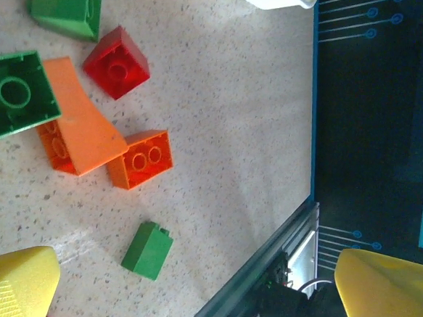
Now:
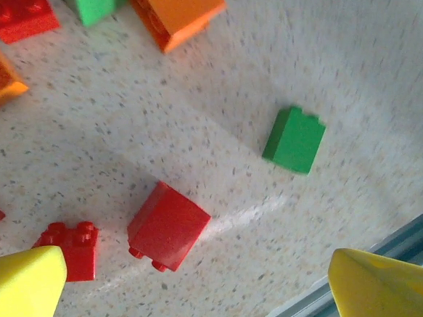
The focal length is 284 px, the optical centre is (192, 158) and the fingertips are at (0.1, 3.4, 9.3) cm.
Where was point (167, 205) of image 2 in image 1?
out of view
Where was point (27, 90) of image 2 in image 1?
out of view
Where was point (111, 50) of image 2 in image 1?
out of view
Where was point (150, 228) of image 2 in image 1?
out of view
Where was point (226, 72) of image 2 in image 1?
[107, 190]
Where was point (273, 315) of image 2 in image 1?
out of view
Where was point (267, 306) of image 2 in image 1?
out of view
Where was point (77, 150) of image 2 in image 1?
out of view
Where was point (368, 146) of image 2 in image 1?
[193, 248]
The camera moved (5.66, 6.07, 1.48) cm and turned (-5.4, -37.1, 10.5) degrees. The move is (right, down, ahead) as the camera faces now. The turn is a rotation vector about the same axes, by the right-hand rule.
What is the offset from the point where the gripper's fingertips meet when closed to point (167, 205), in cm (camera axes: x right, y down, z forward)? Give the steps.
In image 1: out of view, so can't triangulate
Depth ≈ 15.7 cm
Right of the camera = (x - centre x) · depth / focal length = (167 - 192) · 15.7 / 284 = -1.4 cm
Down from the camera = (y - centre y) · depth / focal length = (205 - 158) · 15.7 / 284 = 2.6 cm
Offset = (right, down, depth) - fingertips = (-1.4, 2.6, 15.7) - (0.1, 3.4, 9.3) = (-1.5, -0.8, 6.4) cm
Between the fingers? no
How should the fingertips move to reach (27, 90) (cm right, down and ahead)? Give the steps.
In image 1: out of view, so can't triangulate
Depth ≈ 16.3 cm
Right of the camera ≈ -9.6 cm
Down from the camera ≈ -4.0 cm
Offset = (right, down, depth) - fingertips = (-9.6, -4.0, 16.3) - (0.1, 3.4, 9.3) = (-9.7, -7.4, 7.0) cm
Between the fingers? no
